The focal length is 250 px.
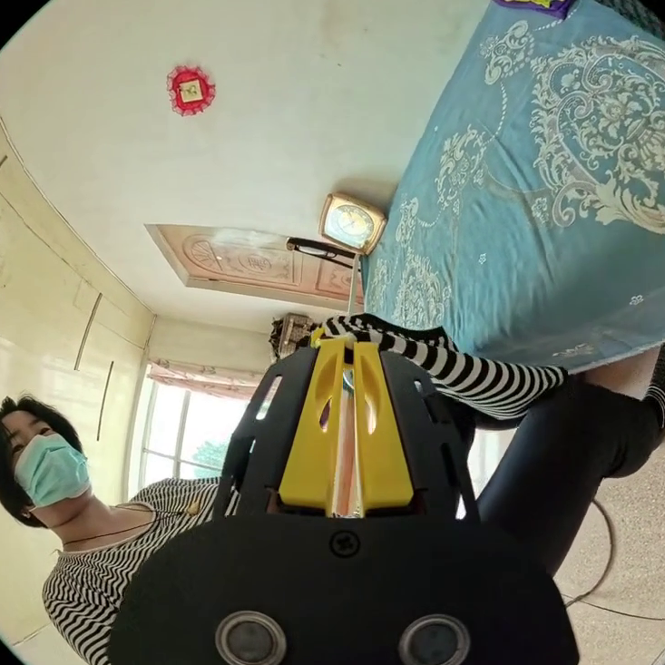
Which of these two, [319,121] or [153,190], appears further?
[153,190]

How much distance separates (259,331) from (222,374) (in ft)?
2.292

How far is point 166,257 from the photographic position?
71.72 inches

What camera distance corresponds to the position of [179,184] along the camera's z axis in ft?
3.649

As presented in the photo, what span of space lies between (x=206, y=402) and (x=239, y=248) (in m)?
2.235

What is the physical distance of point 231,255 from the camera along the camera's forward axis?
1863 millimetres

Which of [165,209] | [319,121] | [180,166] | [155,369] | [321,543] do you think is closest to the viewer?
[321,543]

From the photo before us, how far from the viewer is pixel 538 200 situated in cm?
26.4

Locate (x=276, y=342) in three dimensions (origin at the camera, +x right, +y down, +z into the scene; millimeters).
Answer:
(-564, 95, 2502)

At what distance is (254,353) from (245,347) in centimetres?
14.5

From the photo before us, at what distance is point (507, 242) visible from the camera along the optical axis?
333 mm

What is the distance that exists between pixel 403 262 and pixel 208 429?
3193 mm

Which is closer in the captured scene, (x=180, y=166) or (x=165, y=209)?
(x=180, y=166)

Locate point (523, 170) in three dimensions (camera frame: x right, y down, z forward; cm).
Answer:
(30.4, -27.0, 29.0)

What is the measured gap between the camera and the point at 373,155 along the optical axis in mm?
911

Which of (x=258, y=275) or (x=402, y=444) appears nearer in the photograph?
(x=402, y=444)

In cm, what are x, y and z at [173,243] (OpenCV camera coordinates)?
(-126.4, -71.5, 174.4)

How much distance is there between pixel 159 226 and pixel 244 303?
1134 mm

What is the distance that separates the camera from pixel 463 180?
49.2cm

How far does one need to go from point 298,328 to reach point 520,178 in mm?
2266

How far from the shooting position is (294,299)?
2.338 m

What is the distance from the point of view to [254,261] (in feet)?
6.310

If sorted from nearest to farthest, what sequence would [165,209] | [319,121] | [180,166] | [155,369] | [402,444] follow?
[402,444], [319,121], [180,166], [165,209], [155,369]
